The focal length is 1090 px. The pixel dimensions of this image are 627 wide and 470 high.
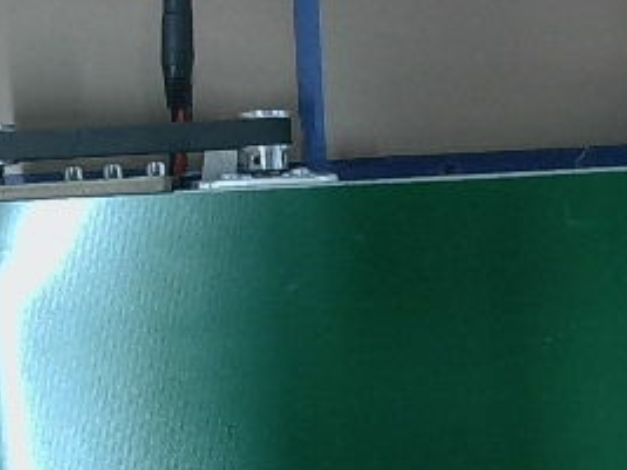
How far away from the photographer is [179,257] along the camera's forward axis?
36.5cm

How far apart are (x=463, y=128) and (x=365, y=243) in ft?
0.305

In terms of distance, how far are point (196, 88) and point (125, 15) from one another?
0.040 meters

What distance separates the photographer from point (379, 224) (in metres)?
0.366

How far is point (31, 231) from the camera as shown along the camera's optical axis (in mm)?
364

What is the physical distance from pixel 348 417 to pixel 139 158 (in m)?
0.122

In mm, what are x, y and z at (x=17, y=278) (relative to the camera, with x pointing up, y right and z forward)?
(-15, -100, 364)

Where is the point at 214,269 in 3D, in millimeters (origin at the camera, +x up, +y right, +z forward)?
(-12, -33, 366)

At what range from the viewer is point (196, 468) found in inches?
14.52

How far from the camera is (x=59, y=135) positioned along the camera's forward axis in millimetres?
370

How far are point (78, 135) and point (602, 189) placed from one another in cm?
17.7

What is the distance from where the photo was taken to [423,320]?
368 millimetres

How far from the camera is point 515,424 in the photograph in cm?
37.1

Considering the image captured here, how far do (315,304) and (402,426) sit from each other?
0.051m

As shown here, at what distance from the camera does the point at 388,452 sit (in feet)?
1.214

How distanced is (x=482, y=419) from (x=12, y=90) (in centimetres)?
22.3

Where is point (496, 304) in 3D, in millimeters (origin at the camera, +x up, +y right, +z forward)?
(-23, 61, 369)

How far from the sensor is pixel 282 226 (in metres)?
0.366
